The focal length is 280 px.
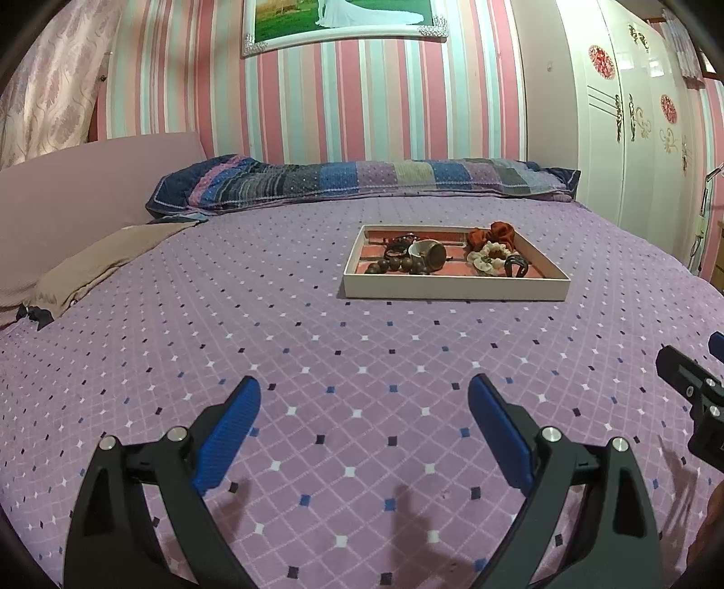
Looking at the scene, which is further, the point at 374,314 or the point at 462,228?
the point at 462,228

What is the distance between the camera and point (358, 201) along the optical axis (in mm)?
1021

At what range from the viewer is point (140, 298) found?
16.00 inches

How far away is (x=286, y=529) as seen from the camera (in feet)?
0.390

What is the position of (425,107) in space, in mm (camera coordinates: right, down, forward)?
(399, -1196, 1430)

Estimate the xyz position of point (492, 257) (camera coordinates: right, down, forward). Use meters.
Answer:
(0.225, -0.069, 0.440)

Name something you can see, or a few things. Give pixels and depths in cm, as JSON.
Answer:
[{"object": "bed", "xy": [226, 326], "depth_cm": 31.8}]

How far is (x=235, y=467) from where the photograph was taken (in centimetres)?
15.5

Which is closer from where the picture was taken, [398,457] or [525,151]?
[398,457]

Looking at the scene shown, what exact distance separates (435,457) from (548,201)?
1328mm

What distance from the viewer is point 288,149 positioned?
63.06 inches

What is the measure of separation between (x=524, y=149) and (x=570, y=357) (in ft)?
6.190

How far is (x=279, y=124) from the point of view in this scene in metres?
1.518

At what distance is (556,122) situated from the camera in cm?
105.6

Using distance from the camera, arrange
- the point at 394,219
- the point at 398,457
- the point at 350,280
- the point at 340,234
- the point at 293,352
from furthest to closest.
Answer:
the point at 394,219, the point at 340,234, the point at 350,280, the point at 293,352, the point at 398,457

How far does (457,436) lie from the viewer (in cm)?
17.5

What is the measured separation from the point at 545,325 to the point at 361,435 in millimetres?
255

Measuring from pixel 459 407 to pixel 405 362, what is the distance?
70 mm
